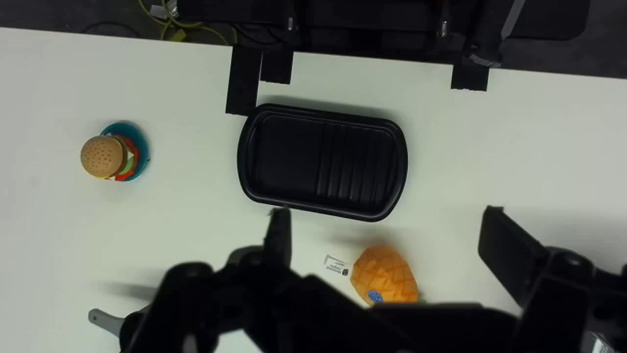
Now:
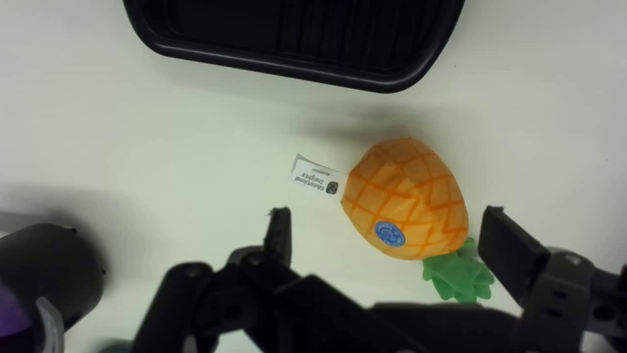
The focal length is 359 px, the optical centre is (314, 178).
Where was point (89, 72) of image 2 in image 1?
[211, 210]
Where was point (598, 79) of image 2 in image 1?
[479, 212]
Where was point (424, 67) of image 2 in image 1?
[389, 210]
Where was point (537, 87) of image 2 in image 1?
[450, 217]
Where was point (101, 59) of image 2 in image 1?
[219, 203]
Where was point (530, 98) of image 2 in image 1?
[447, 222]
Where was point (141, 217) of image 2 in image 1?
hidden
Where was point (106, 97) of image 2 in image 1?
[219, 223]
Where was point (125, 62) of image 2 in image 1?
[232, 204]
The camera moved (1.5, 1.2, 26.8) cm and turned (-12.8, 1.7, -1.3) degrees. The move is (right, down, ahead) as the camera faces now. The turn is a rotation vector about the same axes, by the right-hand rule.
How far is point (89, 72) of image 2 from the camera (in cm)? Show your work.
Match in image 1: (211, 210)
Lens distortion: small
Without the rotation = (211, 210) rotated by (12.8, -1.7, 1.3) degrees = (199, 127)
Shift in x = 199 - 89 = 110 px
Pixels from centre = 199 - 314 = -115 px
Depth = (focal length · move right - pixels from centre · move ahead) / shift = (359 · 1.5 - (-115) · 26.8) / 110 = (538.5 - (-3082)) / 110 = 3620.5 / 110 = 32.9 cm
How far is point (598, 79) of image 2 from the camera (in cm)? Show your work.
Match in image 1: (479, 212)
Lens distortion: small
Without the rotation = (479, 212) rotated by (12.8, -1.7, 1.3) degrees = (467, 135)
Shift in x = 467 - 598 = -131 px
Pixels from centre = 467 - 314 = 153 px
Depth = (focal length · move right - pixels from centre · move ahead) / shift = (359 · 1.5 - 153 · 26.8) / (-131) = (538.5 - 4100.4) / (-131) = -3561.9 / (-131) = 27.2 cm
